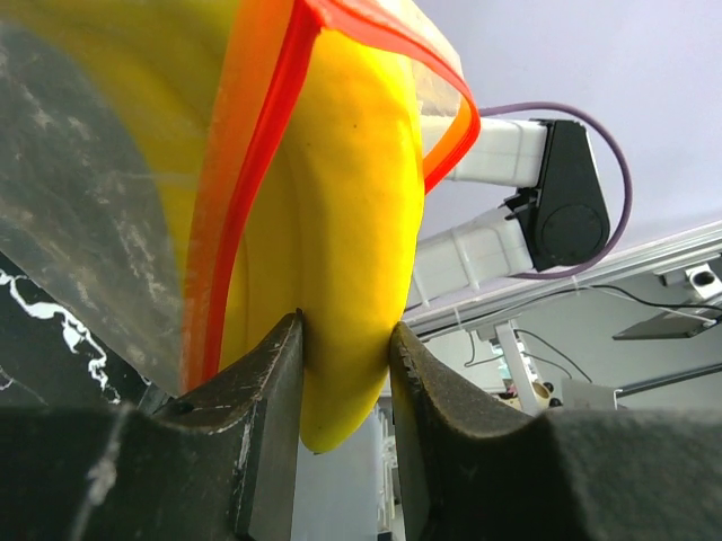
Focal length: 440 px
Can you tell me which is farther away, pixel (701, 136) or pixel (381, 99)?
Pixel (701, 136) is further.
Can you tell me which is farther away, pixel (212, 352) or pixel (364, 253)?
Pixel (212, 352) is further.
Can you tell me which is farther away, pixel (320, 259) or pixel (612, 174)?
Pixel (612, 174) is further.
Checking: how far is pixel (634, 264) from my camera right now in cm?
Maybe 72.3 cm.
Taking depth into account, what's the distance between pixel (212, 352) and pixel (364, 253) in cm?
Around 6.5 cm, point to point.
What's the 3D distance pixel (634, 264) to pixel (701, 136) in cm?
Just about 20.8 cm.
